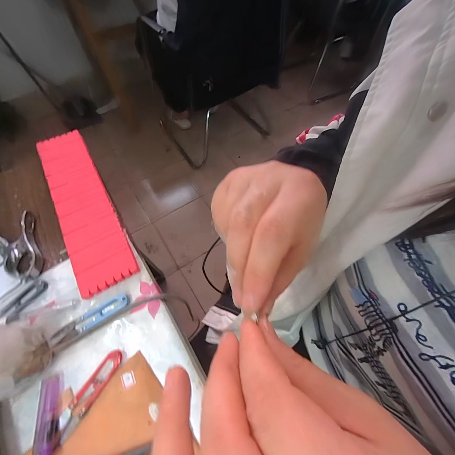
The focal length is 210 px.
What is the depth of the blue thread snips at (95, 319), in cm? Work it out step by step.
Edge pixels: (49, 342), (129, 296)
True size ≈ 12.3 cm
Size in pixels = √((129 − 49)² + (342 − 296)²) = 92 px
Depth = focal length × true size ÷ size in pixels = 210 × 12.3 ÷ 92 = 28.1 cm
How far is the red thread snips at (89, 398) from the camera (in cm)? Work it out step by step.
Edge pixels: (121, 350), (60, 434)
True size ≈ 12.0 cm
Size in pixels = √((121 − 60)² + (434 − 350)²) = 104 px
Depth = focal length × true size ÷ size in pixels = 210 × 12.0 ÷ 104 = 24.2 cm
